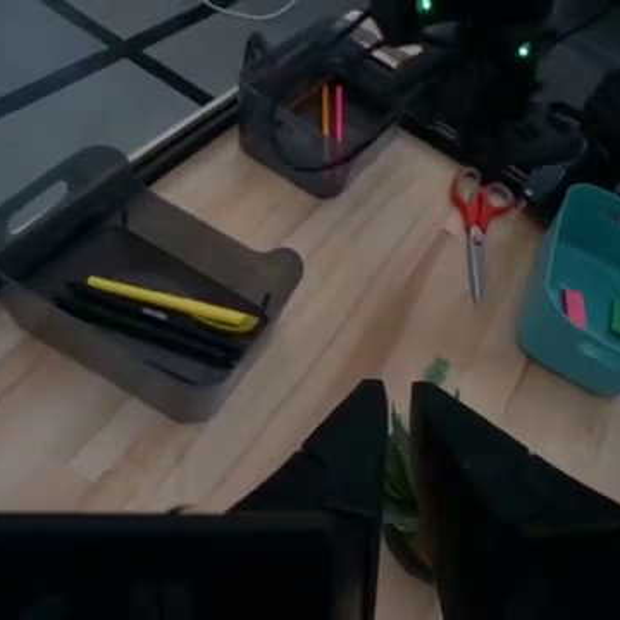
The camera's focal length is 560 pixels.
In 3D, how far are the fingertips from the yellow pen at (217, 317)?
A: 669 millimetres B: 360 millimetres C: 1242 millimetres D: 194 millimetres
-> B
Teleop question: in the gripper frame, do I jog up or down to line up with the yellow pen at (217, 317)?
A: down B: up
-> A
